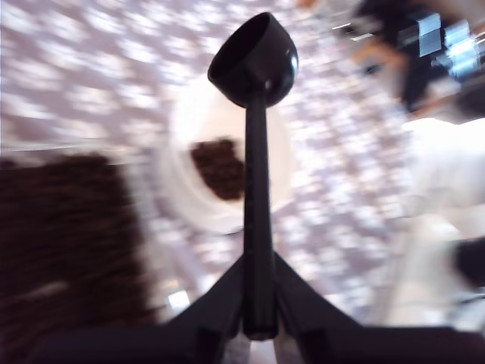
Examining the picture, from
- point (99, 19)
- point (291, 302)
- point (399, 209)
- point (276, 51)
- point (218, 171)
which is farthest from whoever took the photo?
point (399, 209)

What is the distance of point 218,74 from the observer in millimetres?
175

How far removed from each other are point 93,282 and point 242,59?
168 millimetres

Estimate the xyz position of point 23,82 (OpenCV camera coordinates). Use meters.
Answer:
(-0.188, -0.087, 0.289)

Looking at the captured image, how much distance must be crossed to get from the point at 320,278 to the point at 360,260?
0.079m

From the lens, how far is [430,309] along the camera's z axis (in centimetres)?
45.3

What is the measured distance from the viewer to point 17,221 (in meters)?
0.207

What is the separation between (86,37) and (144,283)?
0.249 meters

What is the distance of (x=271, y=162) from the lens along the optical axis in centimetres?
32.4

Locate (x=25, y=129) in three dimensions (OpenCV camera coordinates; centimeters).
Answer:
(-17.7, -4.5, 27.4)

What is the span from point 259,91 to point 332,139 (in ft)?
1.251

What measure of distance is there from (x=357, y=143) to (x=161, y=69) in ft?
1.073

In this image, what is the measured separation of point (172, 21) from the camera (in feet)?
1.391

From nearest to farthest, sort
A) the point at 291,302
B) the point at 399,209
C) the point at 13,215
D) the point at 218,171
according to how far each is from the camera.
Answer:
the point at 291,302 < the point at 13,215 < the point at 218,171 < the point at 399,209

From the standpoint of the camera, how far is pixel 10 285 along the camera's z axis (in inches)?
7.72

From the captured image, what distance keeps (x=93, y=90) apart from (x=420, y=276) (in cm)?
46.5

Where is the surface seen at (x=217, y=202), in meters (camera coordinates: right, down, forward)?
(-0.025, 0.013, 0.282)

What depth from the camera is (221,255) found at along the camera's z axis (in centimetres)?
32.7

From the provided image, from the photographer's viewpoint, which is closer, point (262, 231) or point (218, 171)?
point (262, 231)

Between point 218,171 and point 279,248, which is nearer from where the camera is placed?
point 218,171

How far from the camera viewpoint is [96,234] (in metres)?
0.238

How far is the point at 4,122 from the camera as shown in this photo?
266 mm

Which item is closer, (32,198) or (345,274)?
(32,198)
